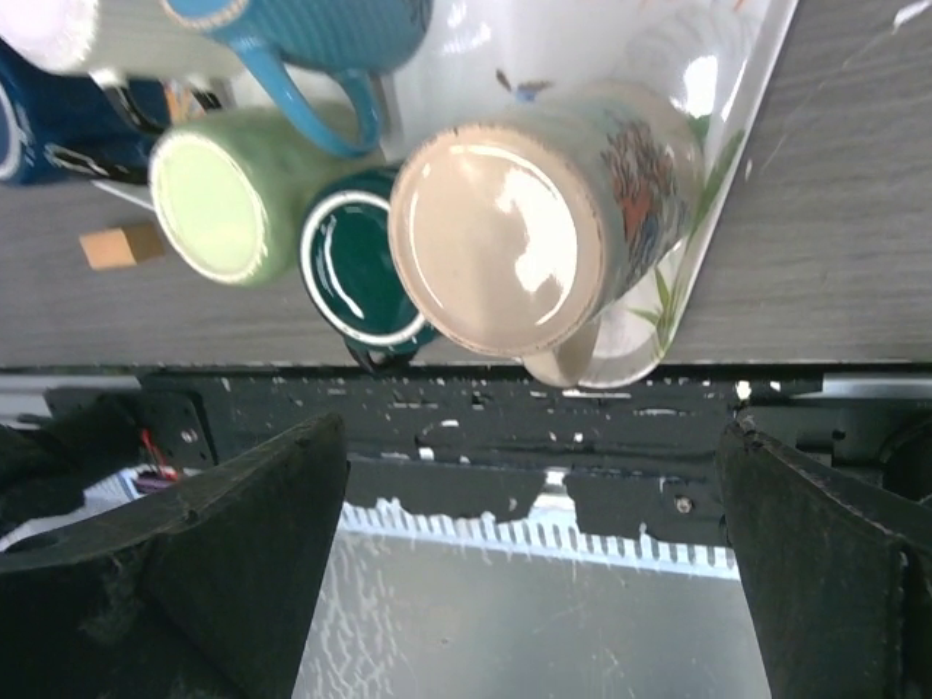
The gripper is, relative to the handle seen at (257, 54) in this image, on the right.
In the camera's frame, moving the blue mug seen at (351, 40) to where the handle seen at (257, 54) is takes 32 mm left, 17 mm down and 22 mm back.
